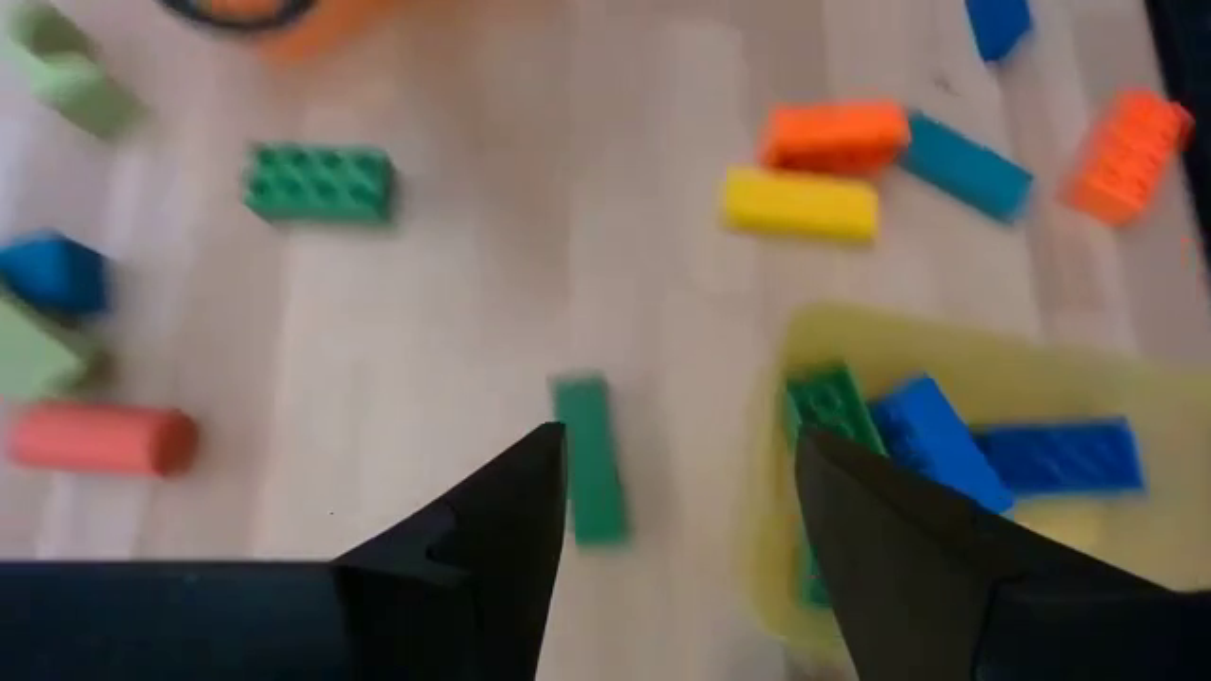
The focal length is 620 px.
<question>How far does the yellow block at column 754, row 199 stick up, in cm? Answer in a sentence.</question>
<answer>It stands 1.9 centimeters high.</answer>
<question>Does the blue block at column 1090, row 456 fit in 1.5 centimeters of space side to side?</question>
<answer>no</answer>
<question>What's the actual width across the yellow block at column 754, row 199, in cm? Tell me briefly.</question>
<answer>About 2.9 centimeters across.</answer>
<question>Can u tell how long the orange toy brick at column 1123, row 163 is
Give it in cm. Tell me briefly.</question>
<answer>Around 7.0 centimeters, longest side.</answer>
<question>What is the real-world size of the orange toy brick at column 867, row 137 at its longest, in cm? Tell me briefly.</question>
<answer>close to 6.7 centimeters</answer>
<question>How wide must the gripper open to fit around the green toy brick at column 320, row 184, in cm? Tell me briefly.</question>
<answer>3.7 centimeters or so.</answer>
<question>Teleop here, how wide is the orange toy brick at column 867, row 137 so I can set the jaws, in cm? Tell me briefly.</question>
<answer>Something like 3.3 centimeters.</answer>
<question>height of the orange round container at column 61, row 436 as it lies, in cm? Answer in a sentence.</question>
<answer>I'd say 3.0 centimeters.</answer>
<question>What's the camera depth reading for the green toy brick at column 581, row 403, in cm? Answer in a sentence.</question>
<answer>The green toy brick at column 581, row 403 sits about 27.8 centimeters away.</answer>
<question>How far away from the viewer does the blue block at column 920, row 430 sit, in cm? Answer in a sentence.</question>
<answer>Its depth is about 25.5 centimeters.</answer>
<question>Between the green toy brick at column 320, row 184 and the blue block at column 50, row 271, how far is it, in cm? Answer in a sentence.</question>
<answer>I get 12.1 centimeters.</answer>
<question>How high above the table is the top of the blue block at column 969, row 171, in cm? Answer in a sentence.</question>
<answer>Its top is 1.6 centimeters up.</answer>
